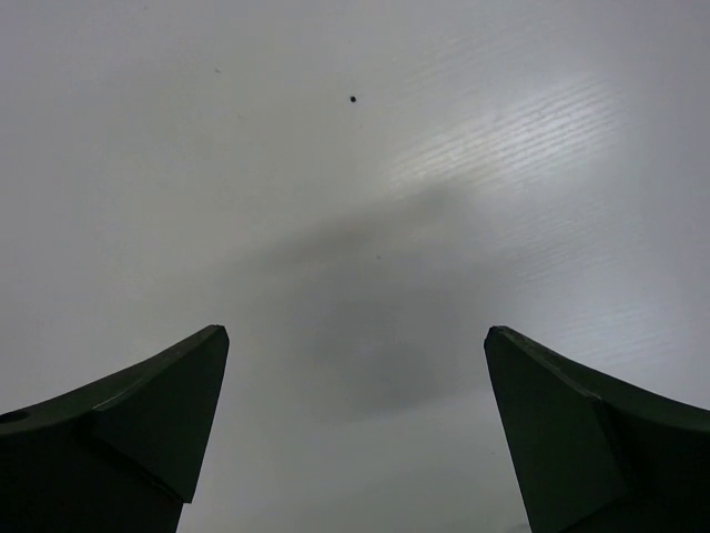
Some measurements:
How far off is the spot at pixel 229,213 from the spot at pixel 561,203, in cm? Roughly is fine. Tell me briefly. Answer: Straight-line distance, the spot at pixel 561,203 to the spot at pixel 229,213: 21 cm.
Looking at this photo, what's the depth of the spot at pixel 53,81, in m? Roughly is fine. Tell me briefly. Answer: The camera is separated from the spot at pixel 53,81 by 0.30 m.
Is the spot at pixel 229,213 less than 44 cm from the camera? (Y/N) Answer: Y
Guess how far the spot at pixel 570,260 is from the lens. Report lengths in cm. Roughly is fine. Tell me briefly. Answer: From the viewpoint of this photo, the spot at pixel 570,260 is 26 cm away.
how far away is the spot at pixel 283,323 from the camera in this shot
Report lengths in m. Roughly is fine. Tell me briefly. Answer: Seen from the camera, the spot at pixel 283,323 lies at a depth of 0.30 m.
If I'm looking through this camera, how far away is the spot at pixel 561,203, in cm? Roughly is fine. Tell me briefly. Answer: The spot at pixel 561,203 is at a depth of 26 cm.
